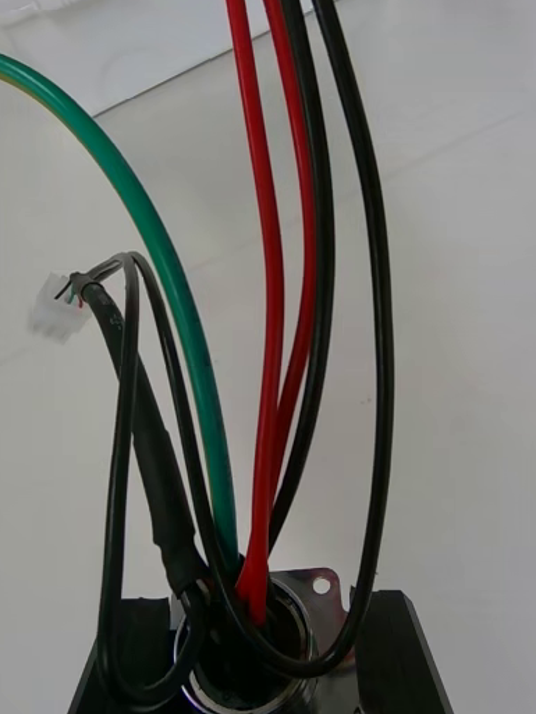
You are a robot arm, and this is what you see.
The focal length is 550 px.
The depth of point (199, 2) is 0.318 m.
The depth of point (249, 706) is 0.088 m.
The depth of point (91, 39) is 0.312 m.
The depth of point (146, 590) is 0.261 m.
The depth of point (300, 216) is 0.311 m.
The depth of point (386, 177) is 0.311 m.
